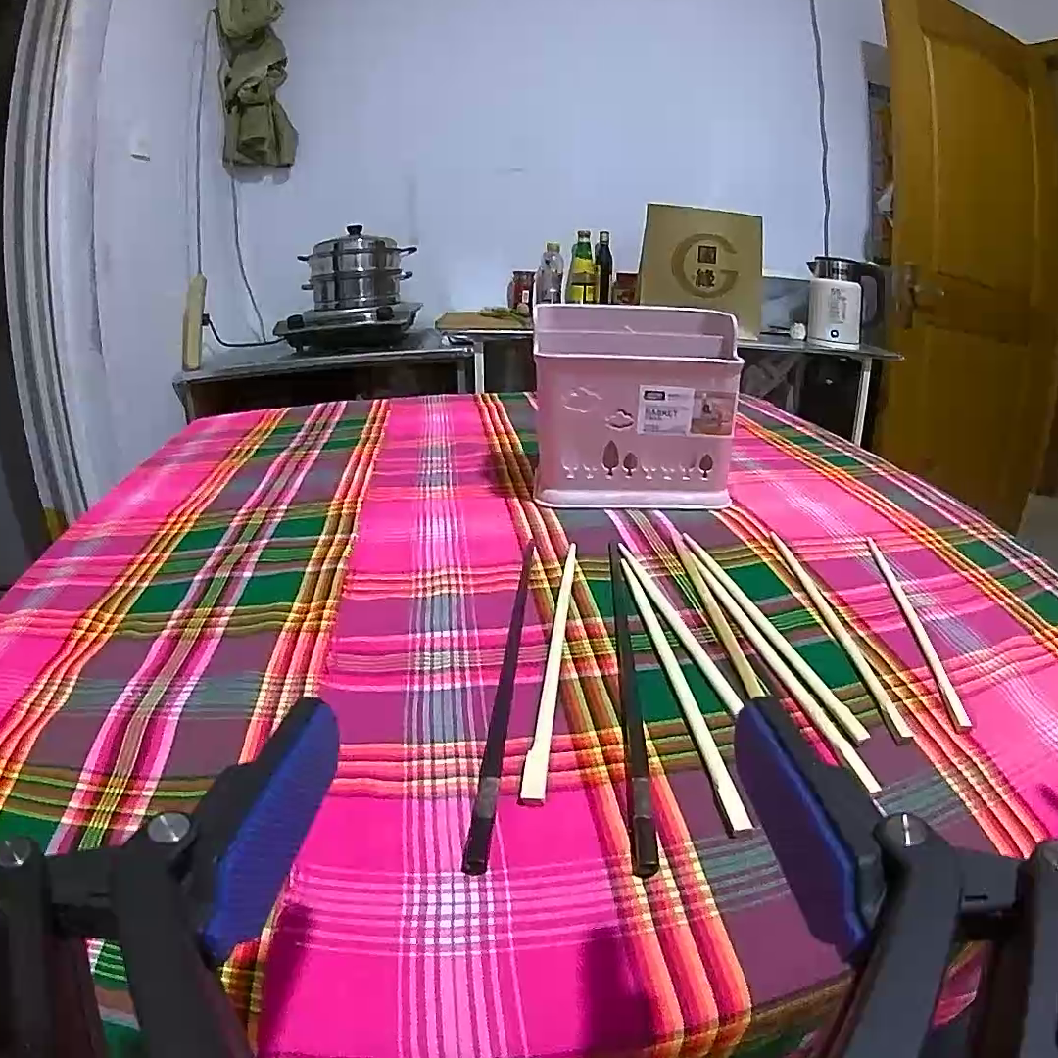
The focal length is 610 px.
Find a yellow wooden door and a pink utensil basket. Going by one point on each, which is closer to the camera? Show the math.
Yellow wooden door: pixel (969, 242), depth ≈ 125.9 cm
Pink utensil basket: pixel (633, 406), depth ≈ 39.9 cm
Compare the depths: 39.9 < 125.9
Closer: pink utensil basket
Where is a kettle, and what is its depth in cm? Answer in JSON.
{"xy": [841, 301], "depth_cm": 126.6}
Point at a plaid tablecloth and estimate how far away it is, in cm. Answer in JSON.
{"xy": [249, 575], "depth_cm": 33.6}
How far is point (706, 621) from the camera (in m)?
0.30
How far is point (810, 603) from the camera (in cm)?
30.9
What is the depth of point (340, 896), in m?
0.16
